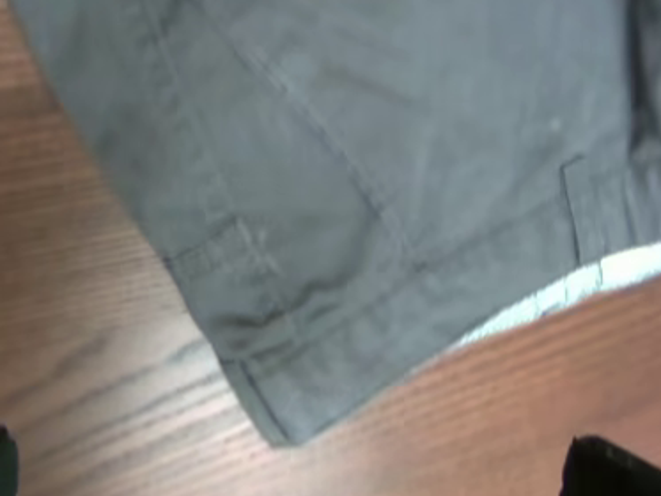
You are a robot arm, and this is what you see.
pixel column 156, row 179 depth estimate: 0.193 m.
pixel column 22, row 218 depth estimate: 0.185 m.
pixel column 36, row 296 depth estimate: 0.195 m.
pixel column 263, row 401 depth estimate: 0.228 m.
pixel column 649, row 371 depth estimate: 0.296 m.
